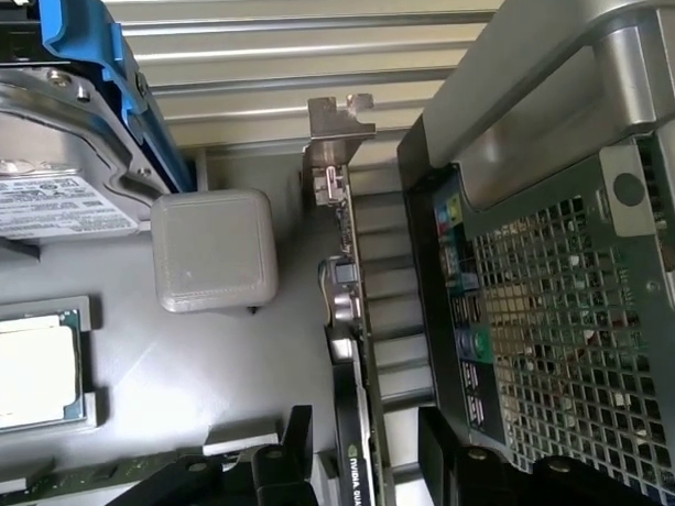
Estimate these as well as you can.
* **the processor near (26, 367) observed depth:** 20.2 cm
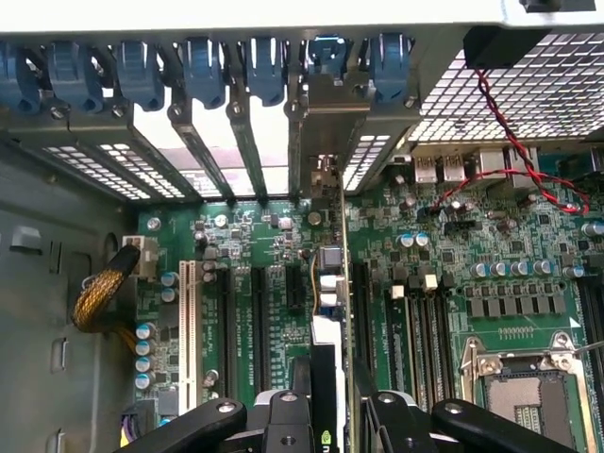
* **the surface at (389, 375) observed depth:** 22.0 cm
